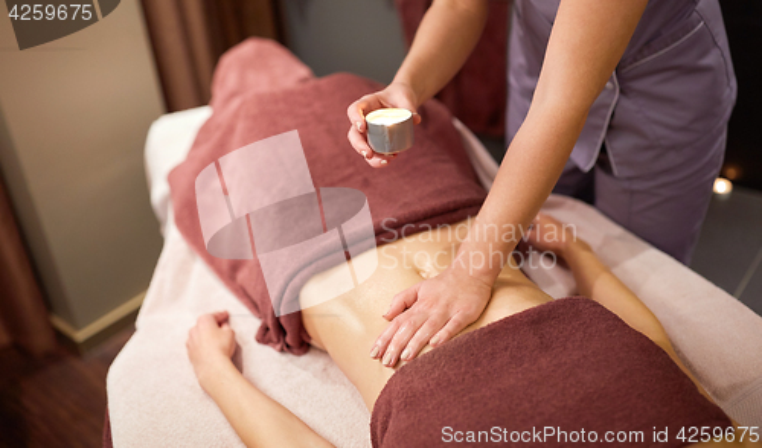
Of the point at 247,215 and the candle in bowl, which lies nearer to the camera? The candle in bowl.
Assess if the point at 416,180 is at a larger distance from the camera than the point at 436,294. Answer yes or no. Yes.
If you measured straight from the point at 432,300 to the candle in bowl at 390,130 with a ruler, what would you get? Around 25.8 centimeters.
distance camera the point at 432,300 Around 101.1 centimeters.
